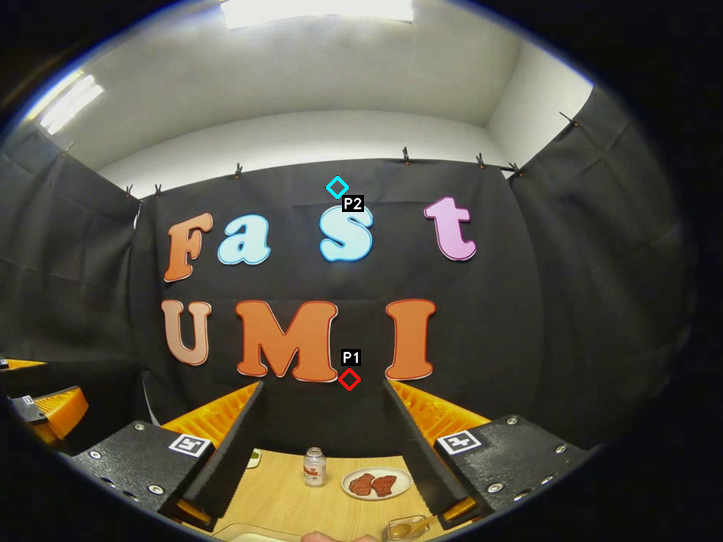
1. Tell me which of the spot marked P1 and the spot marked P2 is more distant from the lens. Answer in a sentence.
The spot marked P2, it's more distant.
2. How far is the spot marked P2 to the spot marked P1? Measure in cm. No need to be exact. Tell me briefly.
Straight line: 77 cm.
